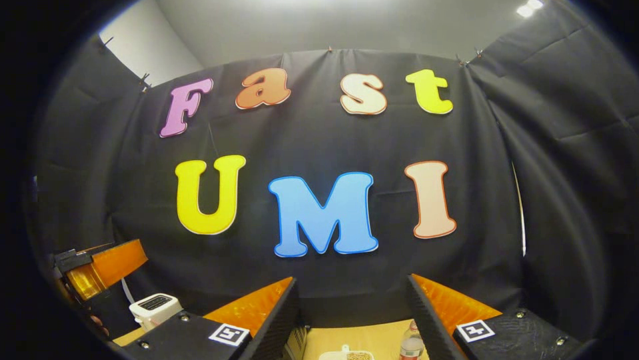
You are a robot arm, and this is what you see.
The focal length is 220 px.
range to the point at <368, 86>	69 cm
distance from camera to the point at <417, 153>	62 cm
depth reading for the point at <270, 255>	62 cm
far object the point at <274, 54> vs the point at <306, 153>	the point at <274, 54>
